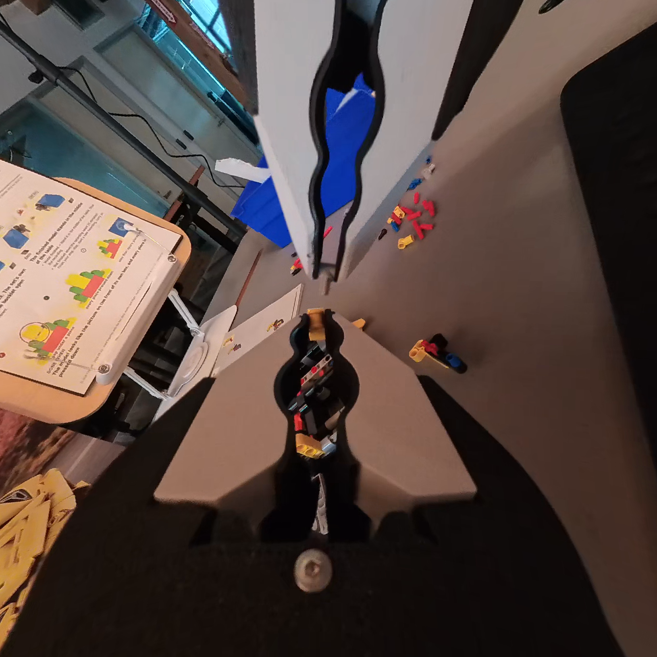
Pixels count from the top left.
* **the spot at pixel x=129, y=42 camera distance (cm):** 453.0
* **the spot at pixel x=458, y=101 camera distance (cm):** 10.9
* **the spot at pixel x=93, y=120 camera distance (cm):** 388.0
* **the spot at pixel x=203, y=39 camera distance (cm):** 358.9
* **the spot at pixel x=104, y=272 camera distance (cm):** 46.5
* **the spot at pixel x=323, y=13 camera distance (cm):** 10.1
